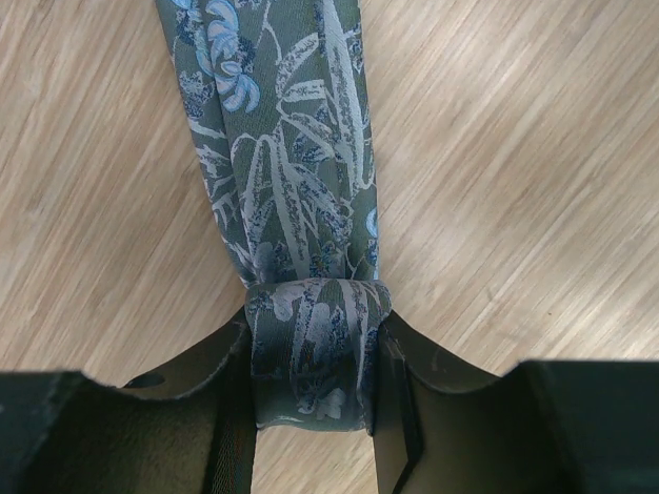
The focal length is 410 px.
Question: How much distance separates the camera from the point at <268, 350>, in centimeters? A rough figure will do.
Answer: I'd say 11 cm.

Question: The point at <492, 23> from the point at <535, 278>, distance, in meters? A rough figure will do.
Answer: Roughly 0.09 m in a straight line.

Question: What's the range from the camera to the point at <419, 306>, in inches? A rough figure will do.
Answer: Looks like 6 in.

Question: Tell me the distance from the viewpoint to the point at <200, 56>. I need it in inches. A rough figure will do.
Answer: Approximately 5 in.

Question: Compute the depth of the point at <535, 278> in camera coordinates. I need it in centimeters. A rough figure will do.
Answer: That's 15 cm.

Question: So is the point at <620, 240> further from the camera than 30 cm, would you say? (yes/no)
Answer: No.

